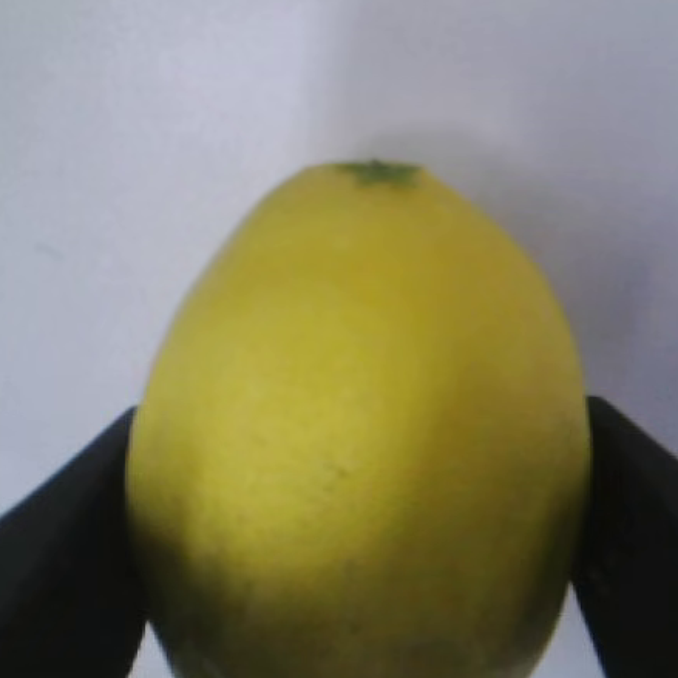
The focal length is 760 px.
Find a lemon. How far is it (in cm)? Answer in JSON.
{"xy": [357, 484], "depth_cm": 8.0}
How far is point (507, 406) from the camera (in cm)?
8.7
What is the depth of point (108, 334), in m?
0.16
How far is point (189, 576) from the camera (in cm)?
8.6
